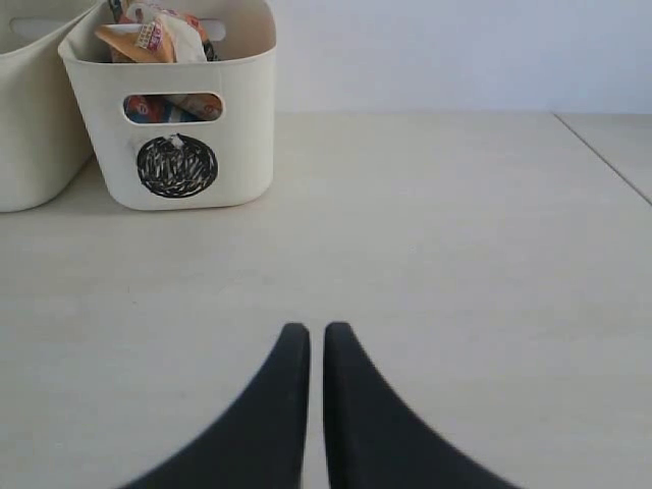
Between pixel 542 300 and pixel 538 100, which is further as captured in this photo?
pixel 538 100

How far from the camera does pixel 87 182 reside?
20.33 inches

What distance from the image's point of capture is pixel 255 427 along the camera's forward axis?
7.3 centimetres

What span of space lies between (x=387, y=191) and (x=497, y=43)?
0.267 m

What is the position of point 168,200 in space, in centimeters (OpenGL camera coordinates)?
(-14.3, 2.1, -46.4)

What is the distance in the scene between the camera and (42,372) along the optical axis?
1.062 feet

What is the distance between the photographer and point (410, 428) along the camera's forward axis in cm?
7.4

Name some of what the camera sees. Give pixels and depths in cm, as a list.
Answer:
- circle bin (240, 121): 43.0 cm
- table (458, 255): 42.9 cm
- orange bag (153, 30): 44.3 cm

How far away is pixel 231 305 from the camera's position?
376 millimetres

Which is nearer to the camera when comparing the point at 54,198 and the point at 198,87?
the point at 198,87

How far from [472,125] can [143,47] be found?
0.408 metres

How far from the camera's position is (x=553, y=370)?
1.092 ft

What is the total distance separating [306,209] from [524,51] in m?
0.369

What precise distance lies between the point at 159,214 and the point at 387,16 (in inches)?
14.05

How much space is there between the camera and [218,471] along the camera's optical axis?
2.42 inches

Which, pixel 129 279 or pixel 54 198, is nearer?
pixel 129 279

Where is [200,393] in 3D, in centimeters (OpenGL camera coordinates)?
(-7.7, -10.6, -31.3)

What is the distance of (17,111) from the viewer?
0.419 metres
